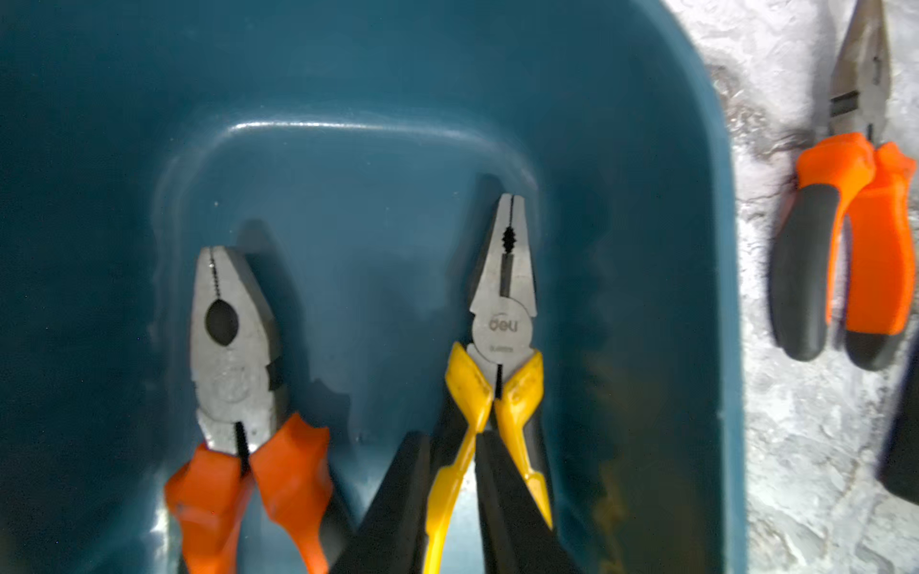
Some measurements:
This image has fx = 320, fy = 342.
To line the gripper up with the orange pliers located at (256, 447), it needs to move 6.1 centimetres left.
